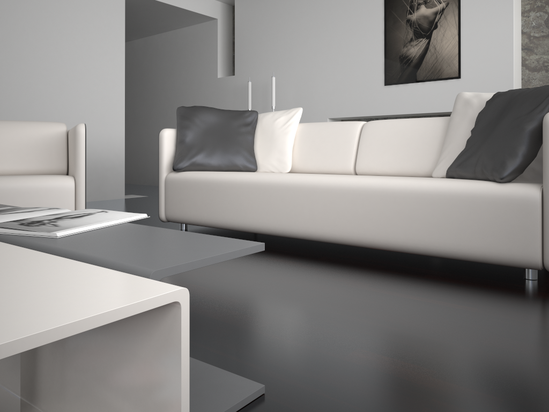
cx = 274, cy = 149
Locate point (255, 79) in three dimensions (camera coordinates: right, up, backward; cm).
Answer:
(-23, 87, -582)

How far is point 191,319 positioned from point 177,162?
166 cm

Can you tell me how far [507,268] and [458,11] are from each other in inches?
115

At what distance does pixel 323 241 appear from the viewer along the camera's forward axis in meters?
2.34

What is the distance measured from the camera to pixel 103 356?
0.77 m

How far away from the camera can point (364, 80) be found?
16.0 feet

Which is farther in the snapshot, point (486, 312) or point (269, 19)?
point (269, 19)

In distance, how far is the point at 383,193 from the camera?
2.13 m

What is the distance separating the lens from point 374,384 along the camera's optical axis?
1.03 meters

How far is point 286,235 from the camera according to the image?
97.1 inches

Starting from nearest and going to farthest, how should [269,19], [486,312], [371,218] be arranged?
[486,312]
[371,218]
[269,19]

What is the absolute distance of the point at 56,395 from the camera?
86cm

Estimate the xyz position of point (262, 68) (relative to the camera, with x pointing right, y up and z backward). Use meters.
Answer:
(-0.15, 0.98, -5.75)

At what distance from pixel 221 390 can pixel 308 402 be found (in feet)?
0.58

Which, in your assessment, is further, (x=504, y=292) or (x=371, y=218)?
(x=371, y=218)

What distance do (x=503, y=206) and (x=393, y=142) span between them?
959mm

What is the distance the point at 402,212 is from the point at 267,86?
3.83 meters

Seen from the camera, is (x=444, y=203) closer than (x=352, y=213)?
Yes

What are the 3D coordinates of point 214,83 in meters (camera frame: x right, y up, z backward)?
(-0.79, 0.88, -6.28)

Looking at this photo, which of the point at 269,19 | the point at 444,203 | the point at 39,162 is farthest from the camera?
the point at 269,19

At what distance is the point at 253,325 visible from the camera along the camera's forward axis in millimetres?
1380

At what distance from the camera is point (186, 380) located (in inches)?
26.4

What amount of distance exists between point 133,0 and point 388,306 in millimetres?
4960
